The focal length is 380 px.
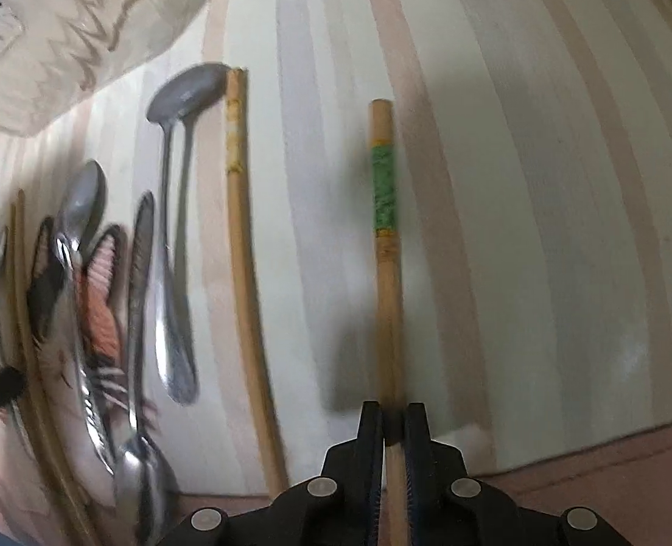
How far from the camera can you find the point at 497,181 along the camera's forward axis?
0.114 metres

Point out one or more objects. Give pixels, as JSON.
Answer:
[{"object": "green band", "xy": [384, 221]}]

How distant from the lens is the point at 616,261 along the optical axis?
103 millimetres

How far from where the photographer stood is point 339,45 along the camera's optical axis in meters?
0.132

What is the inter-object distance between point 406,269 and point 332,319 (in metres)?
0.028

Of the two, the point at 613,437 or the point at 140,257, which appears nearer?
the point at 613,437

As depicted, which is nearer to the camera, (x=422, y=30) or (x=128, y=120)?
(x=422, y=30)

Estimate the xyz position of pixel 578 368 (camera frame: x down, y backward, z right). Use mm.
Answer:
(30, -102, 79)

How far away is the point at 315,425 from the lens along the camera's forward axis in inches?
4.58

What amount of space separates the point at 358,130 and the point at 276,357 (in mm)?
82

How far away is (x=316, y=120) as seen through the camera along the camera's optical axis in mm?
129

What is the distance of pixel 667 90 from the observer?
0.102 m

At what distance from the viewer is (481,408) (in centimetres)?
10.7

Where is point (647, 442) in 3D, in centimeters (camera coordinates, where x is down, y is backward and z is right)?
(6.0, -9.2, 11.4)

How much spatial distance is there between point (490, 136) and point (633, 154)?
0.195 ft

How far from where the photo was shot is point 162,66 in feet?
0.506

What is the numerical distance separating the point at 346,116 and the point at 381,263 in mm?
56

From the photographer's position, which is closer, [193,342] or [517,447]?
[517,447]
